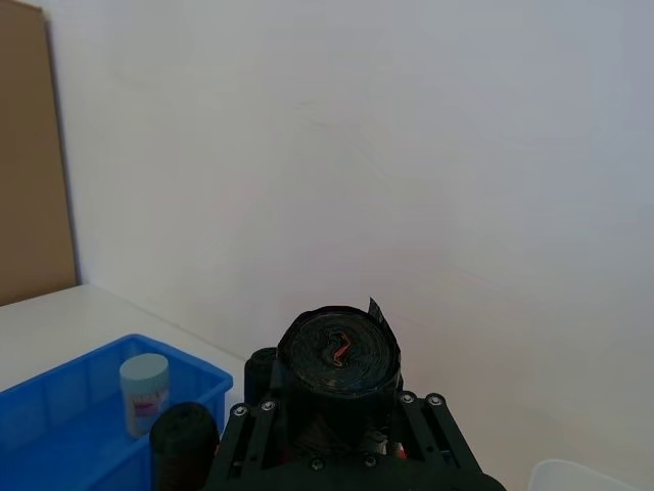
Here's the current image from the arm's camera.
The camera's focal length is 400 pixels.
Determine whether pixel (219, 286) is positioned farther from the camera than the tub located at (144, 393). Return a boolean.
True

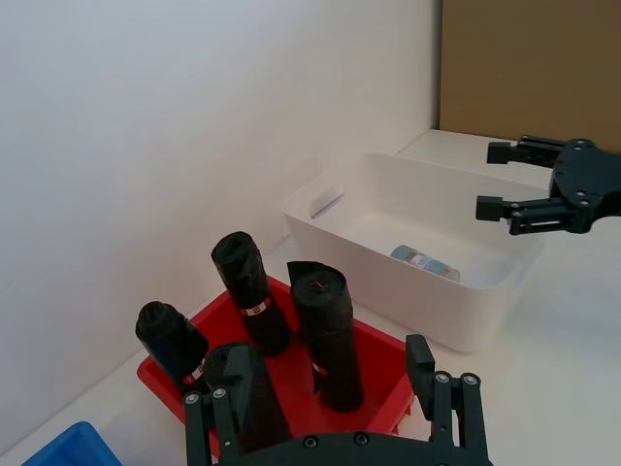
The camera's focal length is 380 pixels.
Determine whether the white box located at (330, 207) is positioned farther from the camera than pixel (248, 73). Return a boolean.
True

